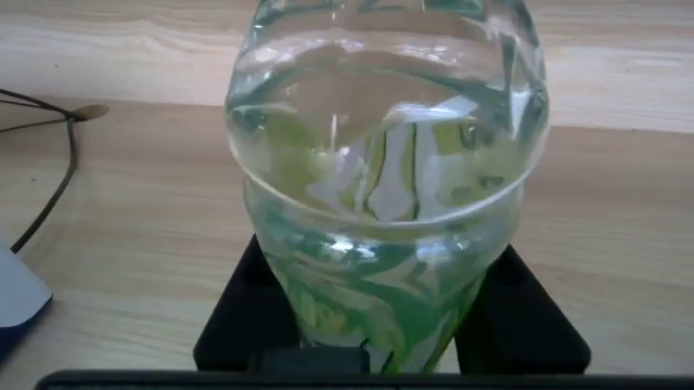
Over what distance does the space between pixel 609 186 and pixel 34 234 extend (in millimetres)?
472

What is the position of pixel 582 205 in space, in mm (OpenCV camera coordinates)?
(192, 9, 287)

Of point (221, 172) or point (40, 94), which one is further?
point (40, 94)

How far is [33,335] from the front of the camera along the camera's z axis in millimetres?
209

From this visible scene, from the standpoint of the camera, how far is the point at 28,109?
440 mm

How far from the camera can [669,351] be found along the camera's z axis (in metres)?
0.196

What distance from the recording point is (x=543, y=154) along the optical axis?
34.2 centimetres

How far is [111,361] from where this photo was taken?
195mm

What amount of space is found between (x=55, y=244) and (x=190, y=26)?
257mm

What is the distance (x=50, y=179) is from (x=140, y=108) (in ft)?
0.488

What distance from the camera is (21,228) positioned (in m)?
0.280

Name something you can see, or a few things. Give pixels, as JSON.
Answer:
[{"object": "bottle", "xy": [386, 195]}]

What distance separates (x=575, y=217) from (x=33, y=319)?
376 millimetres

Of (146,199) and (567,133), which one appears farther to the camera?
(567,133)

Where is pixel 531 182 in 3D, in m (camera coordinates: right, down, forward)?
(0.162, -0.010, 0.310)

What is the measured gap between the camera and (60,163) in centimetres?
35.5

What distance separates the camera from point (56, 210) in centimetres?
29.8
